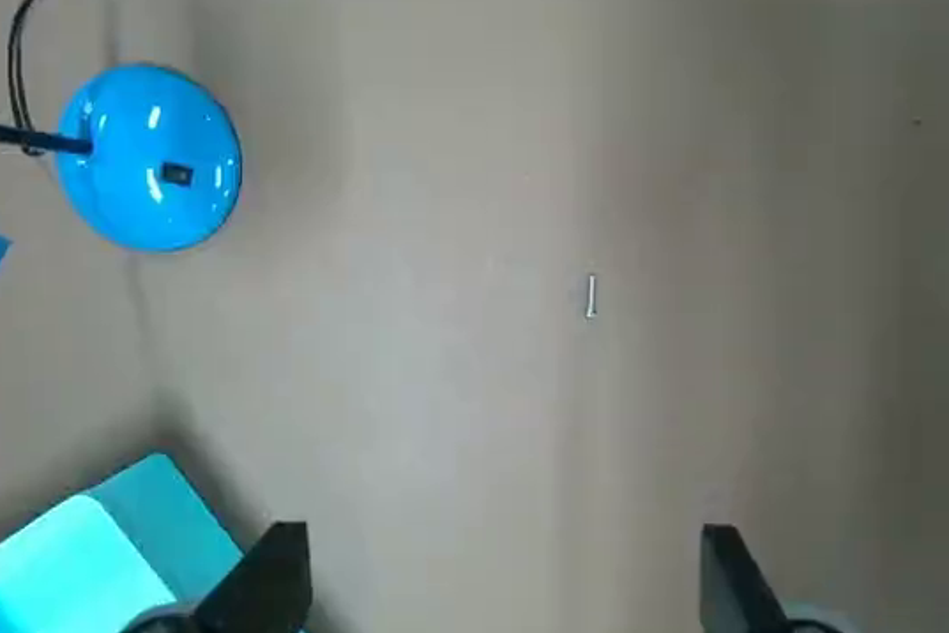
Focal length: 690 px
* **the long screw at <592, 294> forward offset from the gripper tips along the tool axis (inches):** 16
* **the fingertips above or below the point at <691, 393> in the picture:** below
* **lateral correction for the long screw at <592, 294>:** right
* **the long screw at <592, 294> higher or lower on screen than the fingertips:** higher
